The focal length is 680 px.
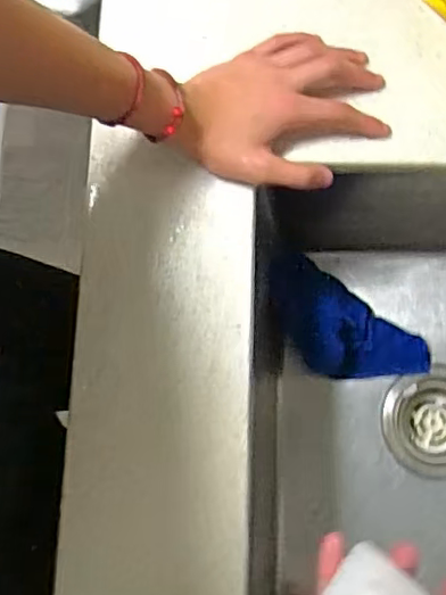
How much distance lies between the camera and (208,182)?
49.6 cm

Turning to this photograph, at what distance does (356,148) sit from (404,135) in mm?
39

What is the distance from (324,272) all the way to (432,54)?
25.2cm

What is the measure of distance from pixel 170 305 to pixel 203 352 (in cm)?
4.2

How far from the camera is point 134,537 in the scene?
1.530 feet

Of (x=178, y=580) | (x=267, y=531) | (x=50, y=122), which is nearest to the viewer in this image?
(x=178, y=580)

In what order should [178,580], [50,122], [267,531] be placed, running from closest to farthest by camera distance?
[178,580] → [267,531] → [50,122]

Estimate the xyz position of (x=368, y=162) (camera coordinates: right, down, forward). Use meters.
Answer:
(0.109, -0.102, 0.495)

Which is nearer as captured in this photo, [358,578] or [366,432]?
[358,578]

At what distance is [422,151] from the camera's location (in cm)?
49.0

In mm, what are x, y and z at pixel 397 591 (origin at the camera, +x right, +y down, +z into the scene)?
(86, 143, 335)

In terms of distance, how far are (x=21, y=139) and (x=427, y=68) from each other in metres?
1.070

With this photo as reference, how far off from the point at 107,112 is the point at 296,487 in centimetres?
41.7

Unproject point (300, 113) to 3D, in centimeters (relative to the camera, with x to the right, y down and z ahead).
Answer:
(5.5, -13.0, 46.8)

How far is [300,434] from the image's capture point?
26.77 inches

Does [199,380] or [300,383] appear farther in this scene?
[300,383]

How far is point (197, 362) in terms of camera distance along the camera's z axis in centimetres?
48.0

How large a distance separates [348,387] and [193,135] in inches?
12.66

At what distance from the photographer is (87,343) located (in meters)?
0.489

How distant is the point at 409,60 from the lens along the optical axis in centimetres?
50.1

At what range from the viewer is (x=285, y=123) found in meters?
0.469

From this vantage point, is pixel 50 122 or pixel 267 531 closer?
pixel 267 531

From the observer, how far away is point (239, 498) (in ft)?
1.524
